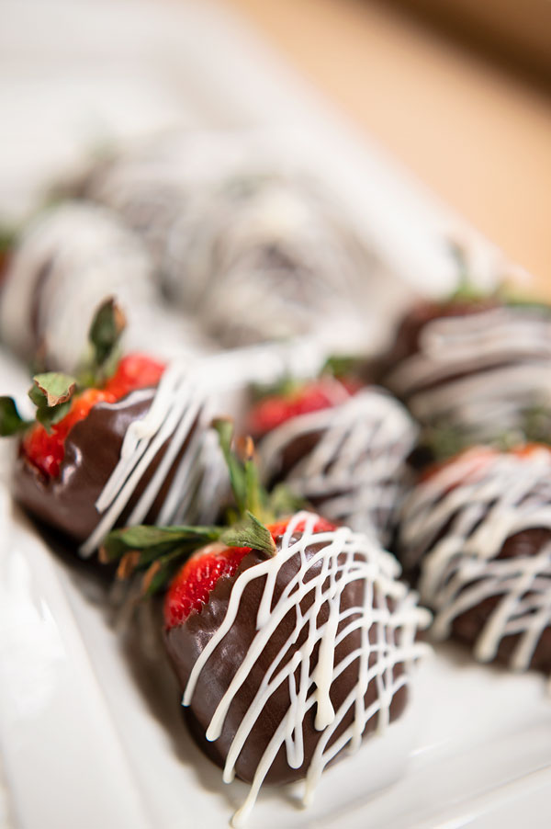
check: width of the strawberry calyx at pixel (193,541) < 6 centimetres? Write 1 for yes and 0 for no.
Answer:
1
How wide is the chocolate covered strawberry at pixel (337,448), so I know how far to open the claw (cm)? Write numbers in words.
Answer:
Three centimetres.
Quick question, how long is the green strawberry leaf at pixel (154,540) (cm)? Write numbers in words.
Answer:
Two centimetres.
